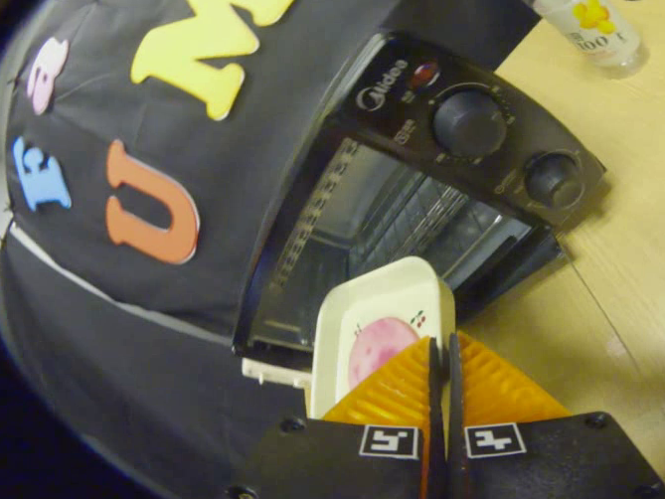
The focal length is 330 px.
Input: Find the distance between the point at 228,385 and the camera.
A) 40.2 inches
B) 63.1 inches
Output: A
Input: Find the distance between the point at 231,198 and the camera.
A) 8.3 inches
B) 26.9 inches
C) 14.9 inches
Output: B
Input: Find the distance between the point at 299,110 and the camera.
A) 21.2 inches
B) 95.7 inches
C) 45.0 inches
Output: A
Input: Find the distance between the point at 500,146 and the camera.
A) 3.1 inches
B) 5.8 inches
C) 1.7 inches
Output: B
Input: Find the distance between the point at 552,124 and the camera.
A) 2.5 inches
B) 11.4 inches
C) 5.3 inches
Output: C
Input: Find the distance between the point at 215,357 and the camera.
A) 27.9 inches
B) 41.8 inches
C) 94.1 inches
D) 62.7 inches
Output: B
